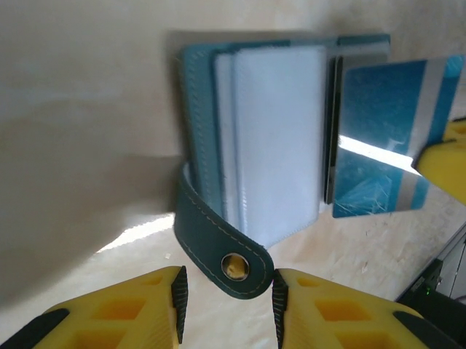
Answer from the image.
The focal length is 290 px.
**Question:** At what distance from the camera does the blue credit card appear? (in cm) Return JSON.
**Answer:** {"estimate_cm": 14.6}

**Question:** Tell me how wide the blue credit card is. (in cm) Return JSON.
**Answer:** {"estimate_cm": 5.2}

